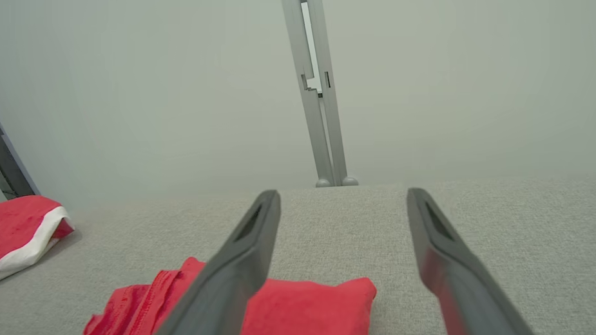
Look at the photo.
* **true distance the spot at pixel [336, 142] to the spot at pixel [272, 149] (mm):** 168
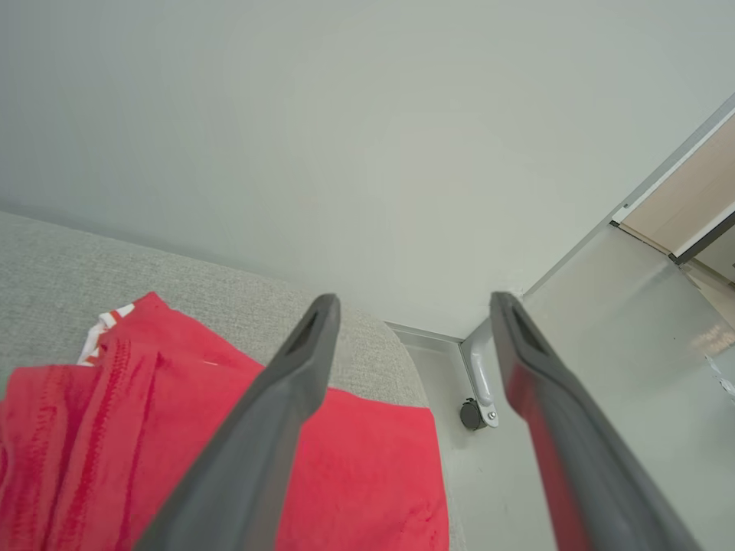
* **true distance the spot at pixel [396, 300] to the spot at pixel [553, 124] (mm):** 395
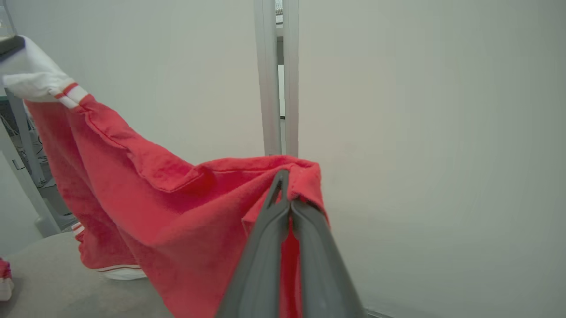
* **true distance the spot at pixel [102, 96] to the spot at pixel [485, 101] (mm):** 878
